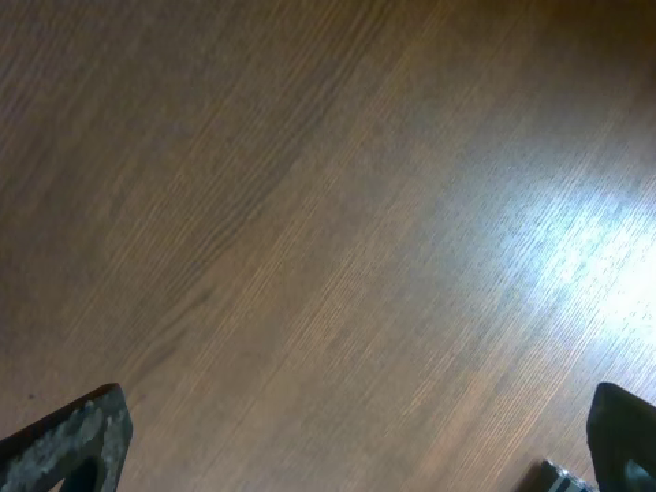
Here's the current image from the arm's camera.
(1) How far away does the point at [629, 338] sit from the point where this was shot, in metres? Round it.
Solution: Around 0.36 metres
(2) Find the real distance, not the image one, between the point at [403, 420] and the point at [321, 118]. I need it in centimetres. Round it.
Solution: Around 25 centimetres
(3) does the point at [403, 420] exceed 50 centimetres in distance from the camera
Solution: No
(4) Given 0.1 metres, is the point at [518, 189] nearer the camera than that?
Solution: No
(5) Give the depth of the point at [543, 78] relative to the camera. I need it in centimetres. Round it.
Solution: Around 33 centimetres
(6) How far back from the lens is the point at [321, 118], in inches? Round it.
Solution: Around 13 inches
